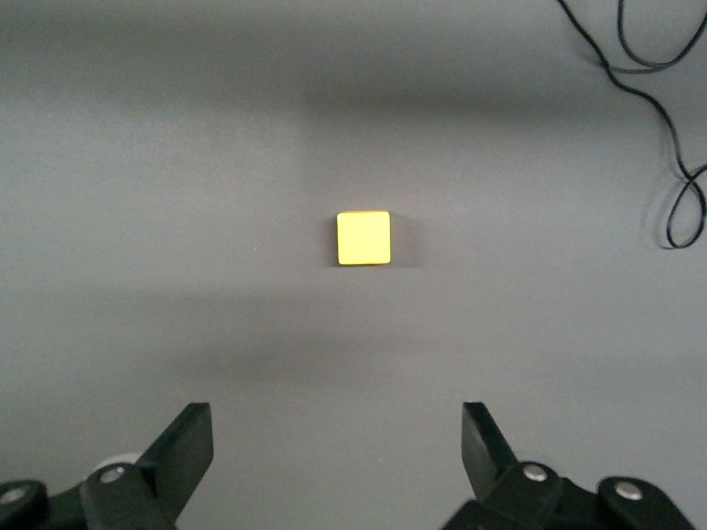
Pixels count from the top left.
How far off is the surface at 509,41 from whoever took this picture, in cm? 42.8 cm, roughly.
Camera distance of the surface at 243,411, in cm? It's roughly 49.5 cm from the lens.
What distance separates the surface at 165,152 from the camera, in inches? Somewhere near 17.9 in.
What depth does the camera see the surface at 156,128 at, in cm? Estimated at 45.1 cm.
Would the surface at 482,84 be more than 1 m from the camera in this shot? nope
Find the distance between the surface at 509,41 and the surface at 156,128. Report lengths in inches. Straight line: 14.8 in.
